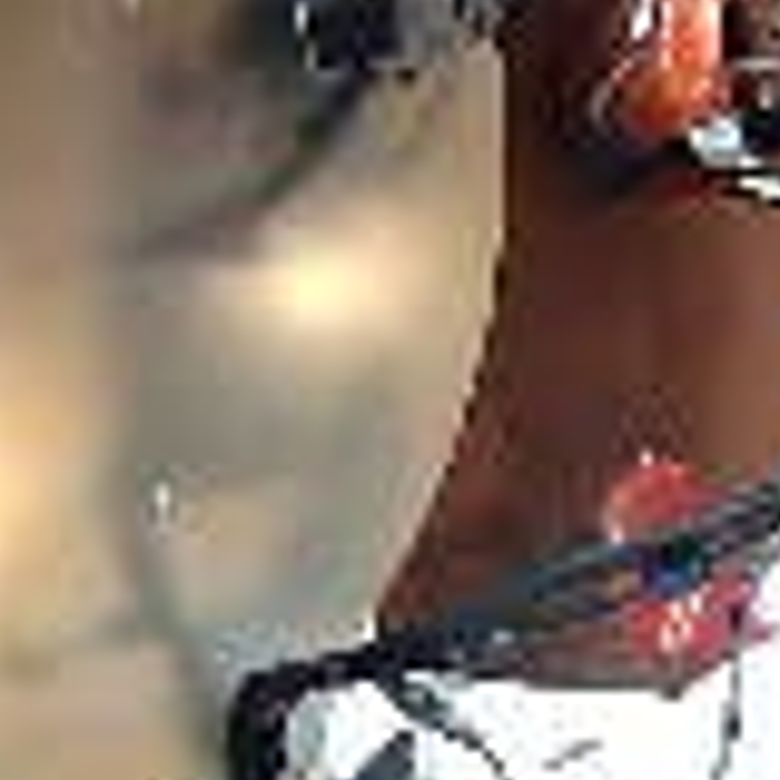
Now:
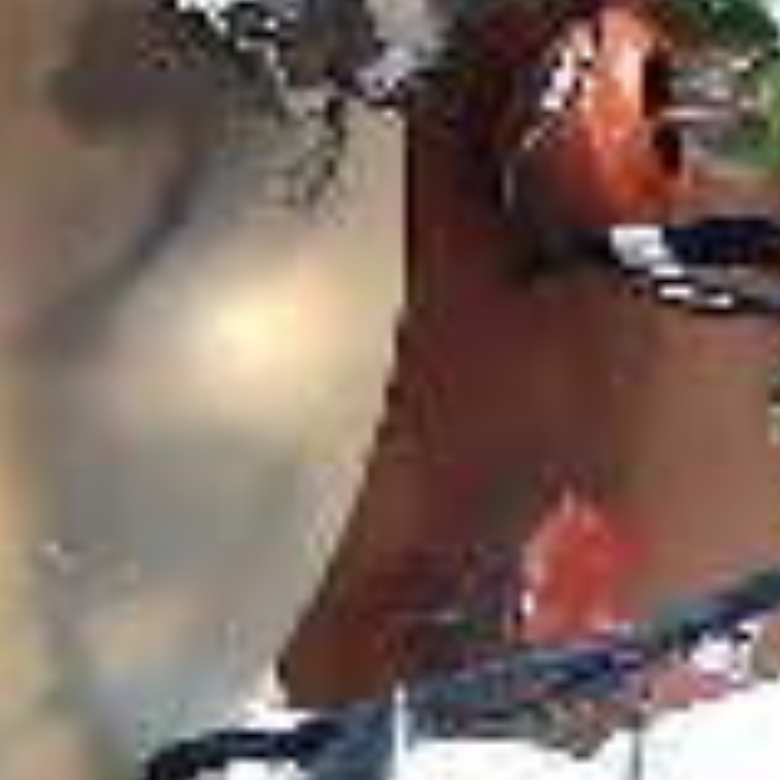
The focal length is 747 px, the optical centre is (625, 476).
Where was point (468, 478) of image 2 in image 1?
[556, 418]
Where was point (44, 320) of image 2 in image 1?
[131, 251]
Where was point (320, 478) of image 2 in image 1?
[416, 415]
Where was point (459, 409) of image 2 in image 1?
[546, 340]
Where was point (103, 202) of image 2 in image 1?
[191, 130]
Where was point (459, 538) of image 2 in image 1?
[549, 488]
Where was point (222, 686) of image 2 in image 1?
[318, 616]
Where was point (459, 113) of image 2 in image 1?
[531, 64]
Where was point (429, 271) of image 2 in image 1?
[504, 223]
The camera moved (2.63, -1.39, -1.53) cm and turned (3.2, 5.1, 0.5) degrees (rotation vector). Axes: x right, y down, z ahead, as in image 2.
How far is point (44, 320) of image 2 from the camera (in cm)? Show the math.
Match in image 1: (131, 251)
Lens distortion: too large to triangulate
Depth by eye ~ 32.9 cm
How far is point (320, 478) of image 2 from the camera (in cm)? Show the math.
Match in image 1: (416, 415)
Lens distortion: too large to triangulate
Depth by eye ~ 52.0 cm
